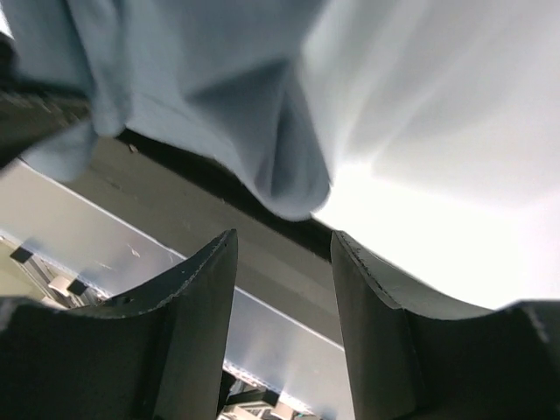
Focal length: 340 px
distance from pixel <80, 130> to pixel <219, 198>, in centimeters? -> 10.9 centimeters
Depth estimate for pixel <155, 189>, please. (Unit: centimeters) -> 28.3 centimeters
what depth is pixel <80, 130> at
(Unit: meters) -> 0.165 meters
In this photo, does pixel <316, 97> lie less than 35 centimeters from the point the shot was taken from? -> Yes
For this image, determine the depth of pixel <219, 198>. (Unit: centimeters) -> 25.7 centimeters
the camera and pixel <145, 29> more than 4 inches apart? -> Yes
